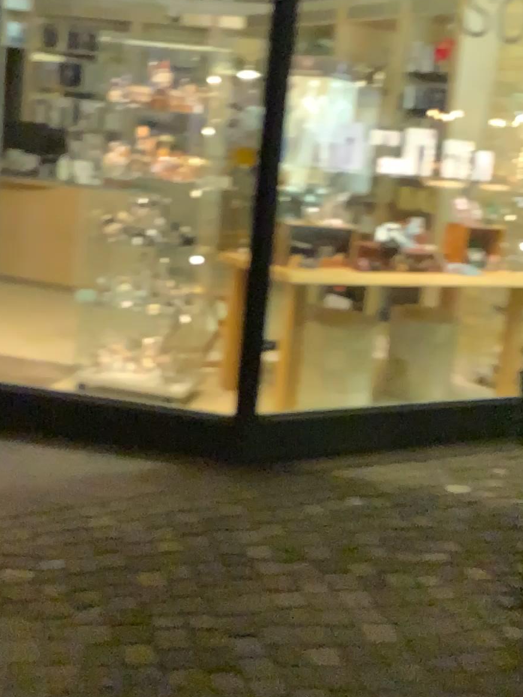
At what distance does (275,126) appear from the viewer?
377 centimetres

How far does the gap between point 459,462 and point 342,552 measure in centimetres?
116

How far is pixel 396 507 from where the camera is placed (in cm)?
367

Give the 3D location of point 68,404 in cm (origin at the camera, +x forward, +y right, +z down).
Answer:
(425, -84, 24)

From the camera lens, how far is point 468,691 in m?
2.54

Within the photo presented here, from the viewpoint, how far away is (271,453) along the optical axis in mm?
4070

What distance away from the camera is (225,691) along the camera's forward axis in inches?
96.1

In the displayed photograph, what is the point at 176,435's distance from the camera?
13.4 feet

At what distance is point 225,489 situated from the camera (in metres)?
3.68

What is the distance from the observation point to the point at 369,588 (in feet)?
9.94

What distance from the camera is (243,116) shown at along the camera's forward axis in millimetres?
4881

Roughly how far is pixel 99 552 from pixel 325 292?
83.7 inches

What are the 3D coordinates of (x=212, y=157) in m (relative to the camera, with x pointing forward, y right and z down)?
(4.86, -0.25, -0.97)

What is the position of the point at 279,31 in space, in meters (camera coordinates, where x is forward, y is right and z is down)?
(3.63, 0.07, -1.22)
